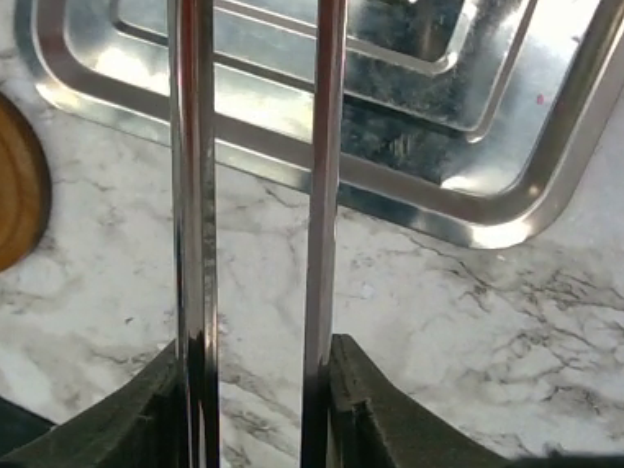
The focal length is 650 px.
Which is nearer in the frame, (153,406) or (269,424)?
(153,406)

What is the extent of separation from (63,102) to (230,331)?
140 millimetres

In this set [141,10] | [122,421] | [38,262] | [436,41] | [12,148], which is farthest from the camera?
[38,262]

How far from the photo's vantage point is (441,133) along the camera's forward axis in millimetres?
281

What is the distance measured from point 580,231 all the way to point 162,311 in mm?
208

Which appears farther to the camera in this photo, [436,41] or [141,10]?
[141,10]

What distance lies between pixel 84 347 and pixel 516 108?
25.7 cm

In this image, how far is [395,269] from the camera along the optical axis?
30.5 centimetres

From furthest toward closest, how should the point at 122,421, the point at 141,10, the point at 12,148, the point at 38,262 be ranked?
1. the point at 38,262
2. the point at 12,148
3. the point at 141,10
4. the point at 122,421

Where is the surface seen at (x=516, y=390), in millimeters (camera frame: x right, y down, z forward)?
(99, 76, 311)

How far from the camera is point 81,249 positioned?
0.337 m

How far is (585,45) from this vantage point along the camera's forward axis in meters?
0.257

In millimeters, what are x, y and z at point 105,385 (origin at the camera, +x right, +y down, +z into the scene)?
(-118, 87, 362)

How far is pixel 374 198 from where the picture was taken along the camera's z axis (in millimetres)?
286

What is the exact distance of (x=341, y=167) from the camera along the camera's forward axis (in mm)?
292

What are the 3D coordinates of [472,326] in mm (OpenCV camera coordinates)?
(76, 44, 305)

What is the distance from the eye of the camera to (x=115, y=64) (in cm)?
30.2

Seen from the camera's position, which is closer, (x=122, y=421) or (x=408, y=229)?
(x=122, y=421)

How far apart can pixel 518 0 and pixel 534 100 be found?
0.040 m

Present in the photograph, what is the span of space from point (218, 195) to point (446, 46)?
123mm

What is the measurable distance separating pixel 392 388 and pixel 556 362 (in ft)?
0.736

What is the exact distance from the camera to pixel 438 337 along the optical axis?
0.311 metres

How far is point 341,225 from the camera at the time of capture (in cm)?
30.4
